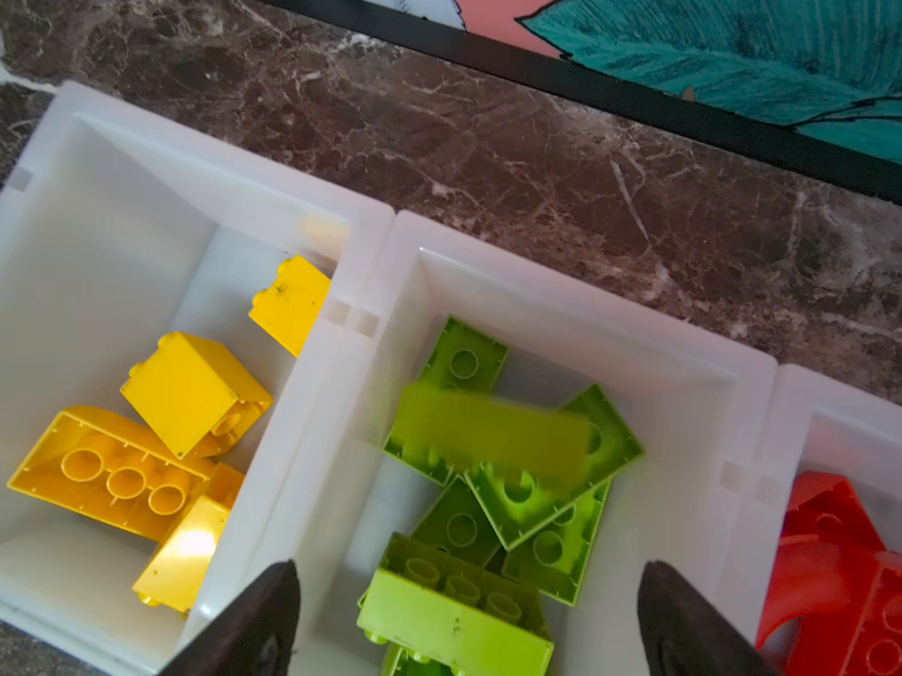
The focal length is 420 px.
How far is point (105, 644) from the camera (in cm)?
14.5
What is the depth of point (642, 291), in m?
0.20
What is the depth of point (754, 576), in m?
0.11
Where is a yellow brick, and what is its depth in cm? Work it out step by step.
Location: (287, 307)
Edge pixels: (270, 334), (321, 272)
Size in pixels = sqrt((321 - 270)^2 + (334 - 272)^2) = 80 px
Real size: about 3.1 cm
Distance = focal length * real size / size in pixels = 420 * 3.1 / 80 = 16.3 cm
